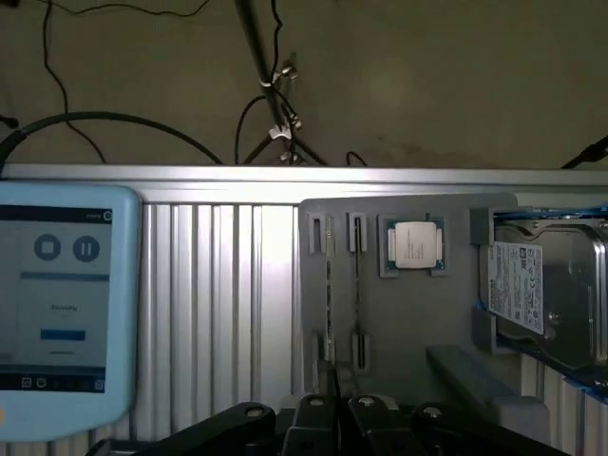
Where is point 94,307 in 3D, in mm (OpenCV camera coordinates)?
(-187, 67, 332)

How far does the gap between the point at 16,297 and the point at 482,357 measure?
0.433m

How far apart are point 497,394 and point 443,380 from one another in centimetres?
12.5

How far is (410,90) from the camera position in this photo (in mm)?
1226

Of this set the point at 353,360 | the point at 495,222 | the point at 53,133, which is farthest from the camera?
the point at 53,133

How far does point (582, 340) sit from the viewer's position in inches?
8.65

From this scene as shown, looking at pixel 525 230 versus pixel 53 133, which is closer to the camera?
pixel 525 230

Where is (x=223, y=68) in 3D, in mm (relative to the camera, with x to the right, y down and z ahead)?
(-260, -536, 1218)

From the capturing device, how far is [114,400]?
1.072 ft

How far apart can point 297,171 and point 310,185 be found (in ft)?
0.060

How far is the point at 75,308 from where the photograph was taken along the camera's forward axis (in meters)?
0.332

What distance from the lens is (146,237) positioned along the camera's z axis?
14.23 inches

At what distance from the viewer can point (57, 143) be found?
3.986ft

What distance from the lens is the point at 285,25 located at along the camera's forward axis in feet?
4.009

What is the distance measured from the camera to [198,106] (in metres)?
1.217

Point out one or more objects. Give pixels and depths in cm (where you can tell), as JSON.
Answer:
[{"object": "ribbed metal table", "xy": [219, 304], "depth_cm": 36.4}, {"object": "touch screen", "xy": [62, 304], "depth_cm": 33.2}, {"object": "hard drive", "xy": [546, 286], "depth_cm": 25.0}, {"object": "grey tray", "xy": [408, 324], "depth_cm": 35.4}, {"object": "ram", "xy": [328, 295]}, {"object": "processor chip", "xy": [413, 245], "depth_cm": 33.9}]

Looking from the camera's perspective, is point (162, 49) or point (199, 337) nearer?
point (199, 337)

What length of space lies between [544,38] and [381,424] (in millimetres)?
1546
